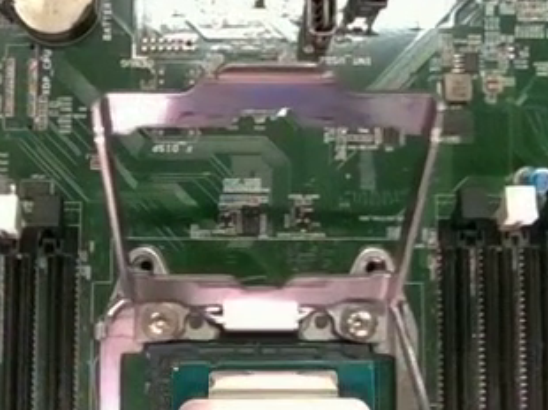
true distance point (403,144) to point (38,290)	9.5 cm
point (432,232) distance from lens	17.3 cm
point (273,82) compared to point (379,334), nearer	point (273,82)
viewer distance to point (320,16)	16.4 cm
